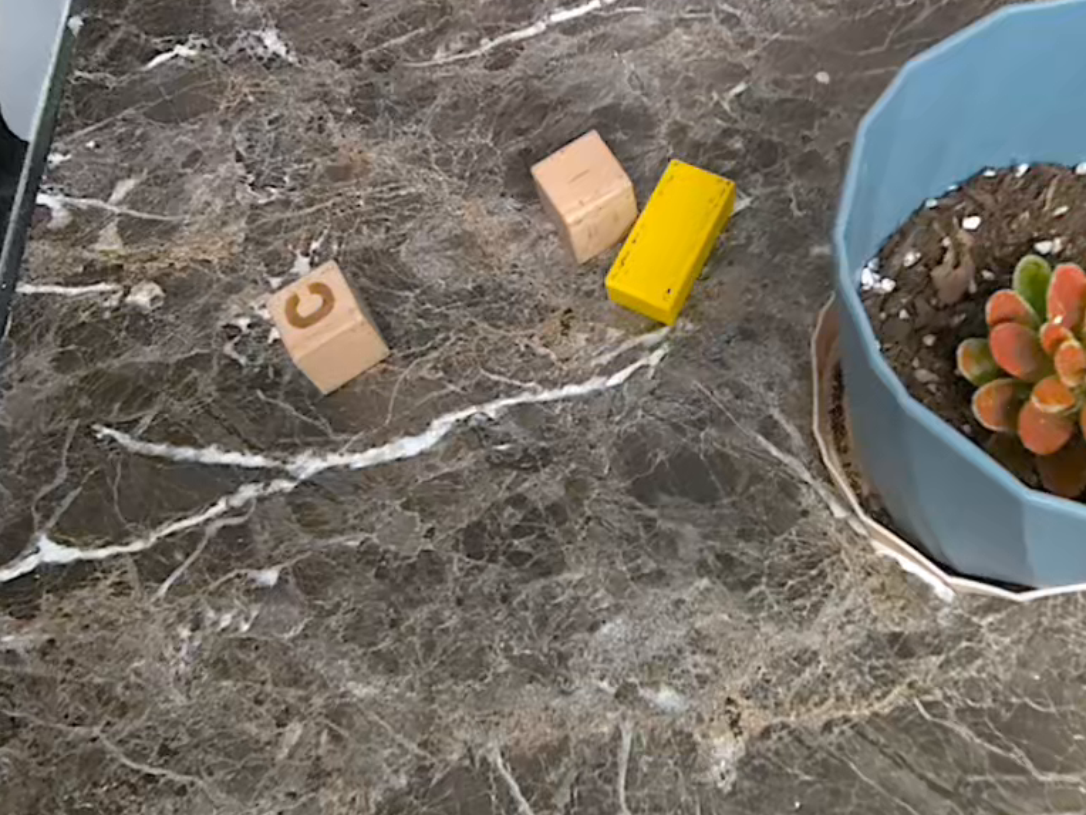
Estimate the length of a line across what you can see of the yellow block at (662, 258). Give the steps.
Physical size: about 6.1 cm
Opposite edges: (634, 310), (709, 173)
Size in pixels = sqrt((709 - 634)^2 + (310 - 173)^2) = 156 px
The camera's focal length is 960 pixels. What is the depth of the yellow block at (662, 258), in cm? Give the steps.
Depth = focal length * physical size / size in pixels = 960 * 6.1 / 156 = 37.5 cm
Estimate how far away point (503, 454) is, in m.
0.355
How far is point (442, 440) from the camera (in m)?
0.360
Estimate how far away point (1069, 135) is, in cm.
28.9
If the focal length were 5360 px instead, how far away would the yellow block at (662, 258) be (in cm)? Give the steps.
Depth = focal length * physical size / size in pixels = 5360 * 6.1 / 156 = 209.6 cm
